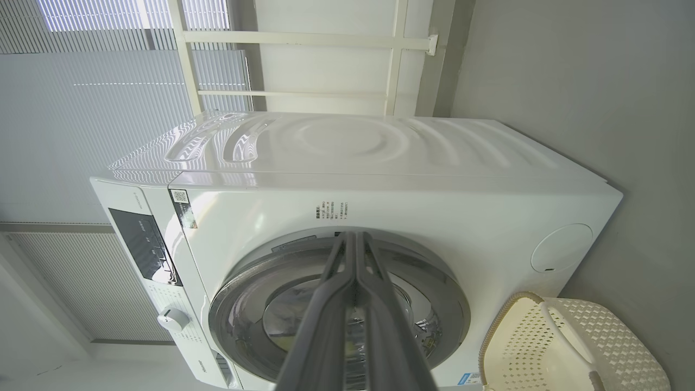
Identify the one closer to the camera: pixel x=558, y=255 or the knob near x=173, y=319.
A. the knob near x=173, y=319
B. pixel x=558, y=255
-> B
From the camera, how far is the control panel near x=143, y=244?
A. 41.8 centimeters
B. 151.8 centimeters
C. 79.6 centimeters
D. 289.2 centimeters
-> A
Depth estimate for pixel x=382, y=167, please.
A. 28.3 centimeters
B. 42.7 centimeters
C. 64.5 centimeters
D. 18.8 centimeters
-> B
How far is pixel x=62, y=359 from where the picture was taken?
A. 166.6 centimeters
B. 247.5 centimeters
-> A
